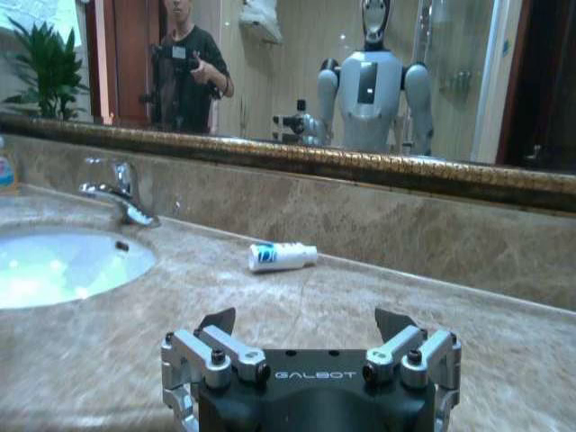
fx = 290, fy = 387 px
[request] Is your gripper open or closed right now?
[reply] The gripper is open, with its two fingers spread apart.
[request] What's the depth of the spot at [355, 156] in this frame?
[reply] Around 0.596 m.
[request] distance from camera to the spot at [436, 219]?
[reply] Around 0.558 m.
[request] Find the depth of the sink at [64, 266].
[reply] Around 0.593 m.
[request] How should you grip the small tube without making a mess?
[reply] Gently around its body, without squeezing hard.
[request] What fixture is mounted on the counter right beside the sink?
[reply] A shiny metal faucet.
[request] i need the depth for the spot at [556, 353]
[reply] Around 0.397 m.
